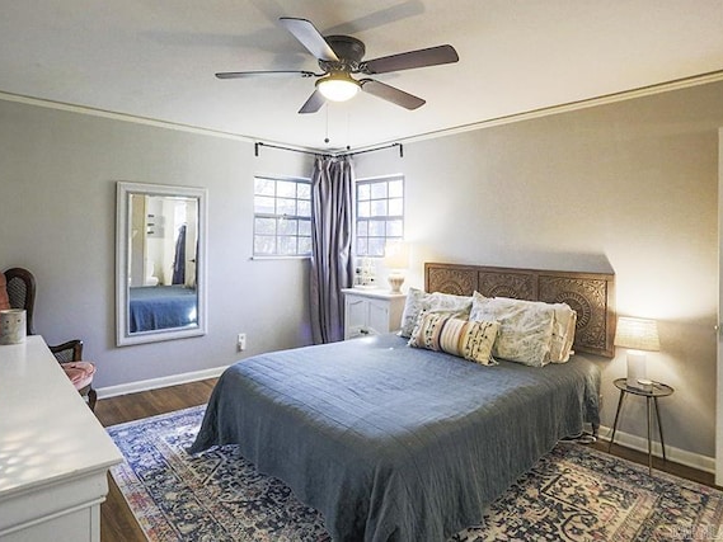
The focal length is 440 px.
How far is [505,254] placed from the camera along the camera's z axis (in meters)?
3.80

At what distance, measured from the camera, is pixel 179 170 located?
4140 millimetres

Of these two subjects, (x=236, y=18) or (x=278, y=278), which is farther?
(x=278, y=278)

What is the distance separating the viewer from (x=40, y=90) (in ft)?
10.4

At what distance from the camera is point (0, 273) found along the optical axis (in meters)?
3.18

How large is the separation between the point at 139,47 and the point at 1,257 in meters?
2.07

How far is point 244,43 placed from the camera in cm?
241

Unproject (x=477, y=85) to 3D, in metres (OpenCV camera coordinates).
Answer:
(0.79, -1.27, 3.00)

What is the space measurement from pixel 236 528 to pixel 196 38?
8.37 ft

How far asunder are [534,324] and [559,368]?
332mm

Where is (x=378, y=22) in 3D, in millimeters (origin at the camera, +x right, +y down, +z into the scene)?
(82, -1240, 2172)

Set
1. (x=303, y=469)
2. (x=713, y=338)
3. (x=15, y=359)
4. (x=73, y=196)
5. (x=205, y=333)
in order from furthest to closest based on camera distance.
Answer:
(x=205, y=333) → (x=73, y=196) → (x=713, y=338) → (x=303, y=469) → (x=15, y=359)

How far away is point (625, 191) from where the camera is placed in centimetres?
313

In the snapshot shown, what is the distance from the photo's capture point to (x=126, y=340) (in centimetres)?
392

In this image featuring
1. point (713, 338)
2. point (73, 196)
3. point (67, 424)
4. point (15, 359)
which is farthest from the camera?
point (73, 196)

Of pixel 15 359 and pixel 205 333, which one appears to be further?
pixel 205 333

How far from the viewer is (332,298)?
504cm

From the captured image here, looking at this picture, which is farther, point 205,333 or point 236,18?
point 205,333

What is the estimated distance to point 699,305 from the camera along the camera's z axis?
2840 mm

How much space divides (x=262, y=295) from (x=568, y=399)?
10.6 feet

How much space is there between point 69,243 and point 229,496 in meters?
2.55

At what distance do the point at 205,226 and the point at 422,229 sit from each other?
7.19 feet

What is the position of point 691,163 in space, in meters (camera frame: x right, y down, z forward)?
(2.14, -0.70, 2.86)
